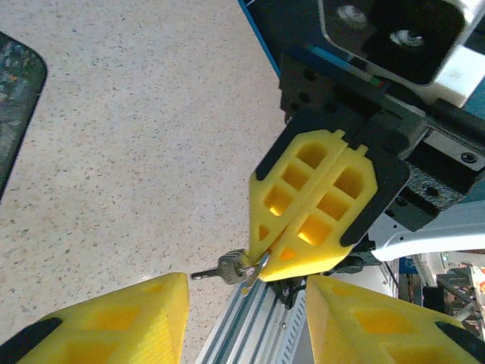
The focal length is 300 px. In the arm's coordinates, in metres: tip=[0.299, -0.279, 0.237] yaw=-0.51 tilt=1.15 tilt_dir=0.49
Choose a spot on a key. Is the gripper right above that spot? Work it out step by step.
Key: pixel (227, 268)
Where the gripper would land: (27, 298)
Offset right in the image ≈ 0.026 m
Offset up in the image ≈ 0.012 m
Image right, in the arm's axes = (cos(yaw), sin(yaw)) = (cos(-0.51), sin(-0.51)) = (0.873, -0.488)
Image up, in the arm's axes = (-sin(yaw), cos(yaw)) = (0.488, 0.873)
Move = offset right * image right + offset up * image up = 0.026 * (0.873, -0.488) + 0.012 * (0.488, 0.873) = (0.029, -0.002) m
Target = tip + move = (0.299, -0.279) + (0.029, -0.002) = (0.328, -0.281) m
Length of the move = sqrt(0.029^2 + (-0.002)^2) = 0.029 m
Lined up (within 0.02 m)? 0.029 >= 0.02, so no
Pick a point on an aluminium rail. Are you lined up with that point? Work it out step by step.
Aluminium rail: pixel (236, 326)
Where the gripper would land: (27, 298)
Offset right in the image ≈ 0.249 m
Offset up in the image ≈ -0.027 m
Image right, in the arm's axes = (cos(yaw), sin(yaw)) = (cos(-0.51), sin(-0.51)) = (0.873, -0.488)
Image up, in the arm's axes = (-sin(yaw), cos(yaw)) = (0.488, 0.873)
Move = offset right * image right + offset up * image up = 0.249 * (0.873, -0.488) + (-0.027) * (0.488, 0.873) = (0.204, -0.145) m
Target = tip + move = (0.299, -0.279) + (0.204, -0.145) = (0.503, -0.424) m
Length of the move = sqrt(0.204^2 + (-0.145)^2) = 0.250 m
Lined up (within 0.02 m)? 0.250 >= 0.02, so no
